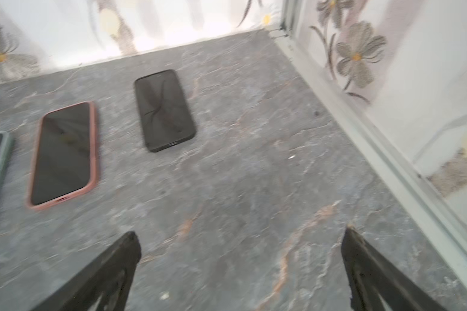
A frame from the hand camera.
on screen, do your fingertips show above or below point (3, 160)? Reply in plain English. In the frame, the fingertips are below point (3, 160).
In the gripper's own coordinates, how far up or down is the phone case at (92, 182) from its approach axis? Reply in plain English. The TCP, moving up or down in the gripper's own frame to center on the phone case at (92, 182), needs to go 89 millimeters down.
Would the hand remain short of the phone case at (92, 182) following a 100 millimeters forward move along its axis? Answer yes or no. Yes.
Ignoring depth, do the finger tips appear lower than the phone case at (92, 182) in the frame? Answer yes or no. Yes.
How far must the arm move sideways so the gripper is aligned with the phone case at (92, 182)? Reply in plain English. Measured left/right from the fingertips, the phone case at (92, 182) sits 185 millimeters left.
